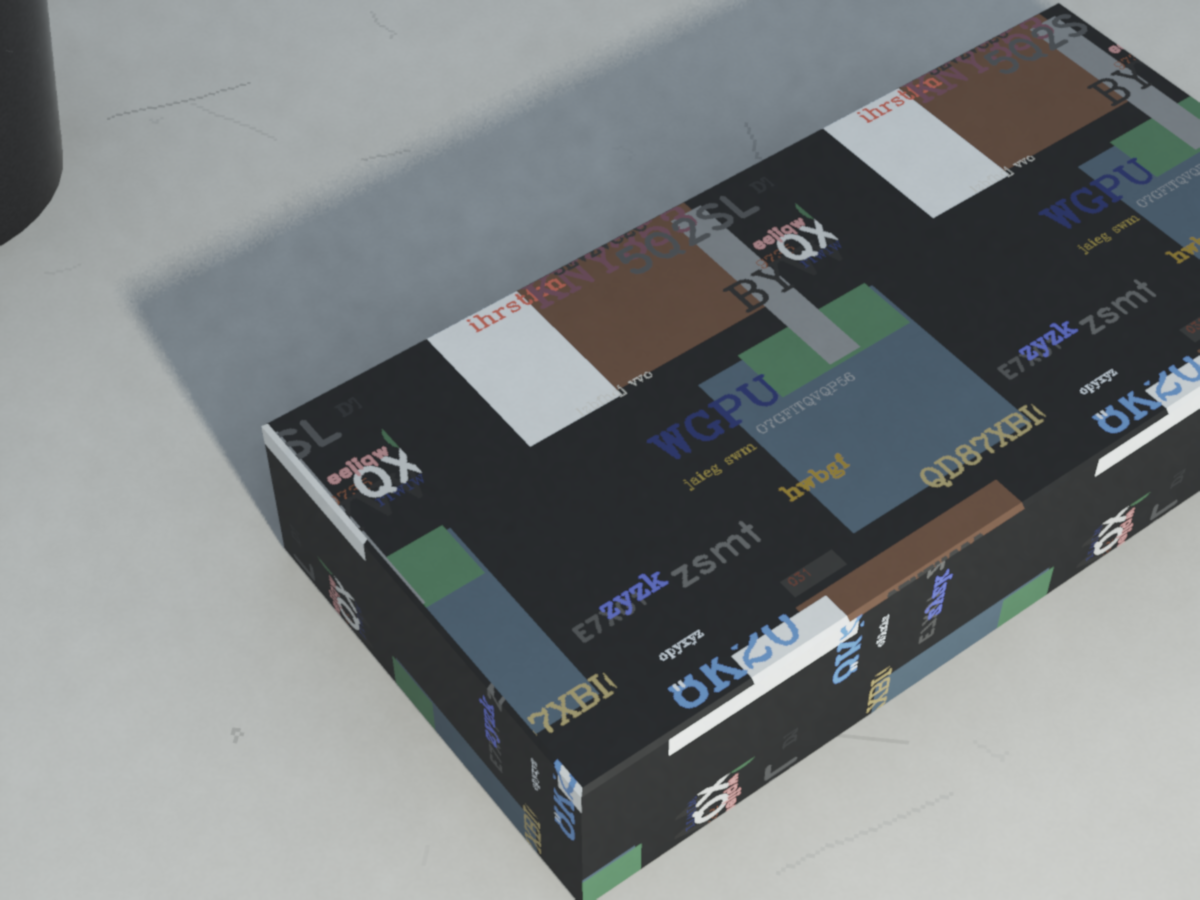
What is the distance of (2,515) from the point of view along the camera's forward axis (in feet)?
1.26

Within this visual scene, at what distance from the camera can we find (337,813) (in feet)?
1.13

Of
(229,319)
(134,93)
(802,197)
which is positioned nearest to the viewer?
(802,197)

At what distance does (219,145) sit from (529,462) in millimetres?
138

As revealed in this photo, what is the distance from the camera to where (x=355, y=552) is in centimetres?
34.4

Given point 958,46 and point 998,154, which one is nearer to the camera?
point 998,154

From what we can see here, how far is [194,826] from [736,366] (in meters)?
0.12

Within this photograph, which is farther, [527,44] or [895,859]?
[527,44]

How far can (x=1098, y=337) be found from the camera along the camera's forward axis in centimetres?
36.5

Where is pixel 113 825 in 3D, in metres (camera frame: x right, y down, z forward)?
(-0.078, 0.060, 0.344)

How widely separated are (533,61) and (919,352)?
140 millimetres

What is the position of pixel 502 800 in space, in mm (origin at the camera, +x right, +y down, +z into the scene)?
(-15, 56, 342)

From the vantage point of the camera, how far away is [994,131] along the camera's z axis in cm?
39.9

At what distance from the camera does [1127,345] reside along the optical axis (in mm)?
364

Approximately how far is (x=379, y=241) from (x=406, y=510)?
0.10 meters

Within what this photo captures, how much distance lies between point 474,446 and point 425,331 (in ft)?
0.23

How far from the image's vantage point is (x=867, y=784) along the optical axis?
0.35 metres

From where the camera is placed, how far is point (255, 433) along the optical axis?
15.65 inches

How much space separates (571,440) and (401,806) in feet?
0.21

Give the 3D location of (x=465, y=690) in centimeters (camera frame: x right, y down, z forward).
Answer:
(-2.1, 3.7, 33.0)

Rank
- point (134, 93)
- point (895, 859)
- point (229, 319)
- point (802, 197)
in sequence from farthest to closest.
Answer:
point (134, 93) → point (229, 319) → point (802, 197) → point (895, 859)

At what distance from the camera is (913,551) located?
13.23 inches

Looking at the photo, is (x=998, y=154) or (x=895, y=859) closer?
(x=895, y=859)
